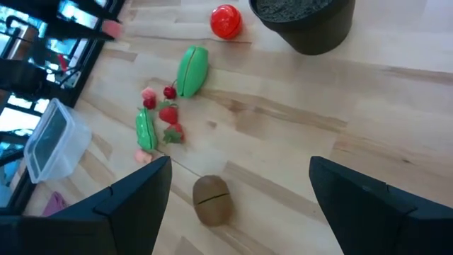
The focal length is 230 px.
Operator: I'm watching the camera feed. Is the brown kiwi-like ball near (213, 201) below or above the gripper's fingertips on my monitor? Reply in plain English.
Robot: The brown kiwi-like ball near (213, 201) appears below the gripper's fingertips in the image.
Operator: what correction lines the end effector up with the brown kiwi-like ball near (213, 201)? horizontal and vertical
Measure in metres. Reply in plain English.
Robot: Go 0.026 m left and 0.131 m down.
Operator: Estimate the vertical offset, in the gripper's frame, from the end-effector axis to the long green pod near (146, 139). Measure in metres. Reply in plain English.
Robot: It's 0.111 m down in the gripper's frame.
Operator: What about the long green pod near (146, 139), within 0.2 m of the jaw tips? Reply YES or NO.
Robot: NO
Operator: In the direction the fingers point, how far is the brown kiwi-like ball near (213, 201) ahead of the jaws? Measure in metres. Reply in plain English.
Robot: Around 0.137 m forward.
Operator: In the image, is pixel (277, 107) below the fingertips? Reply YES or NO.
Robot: NO.
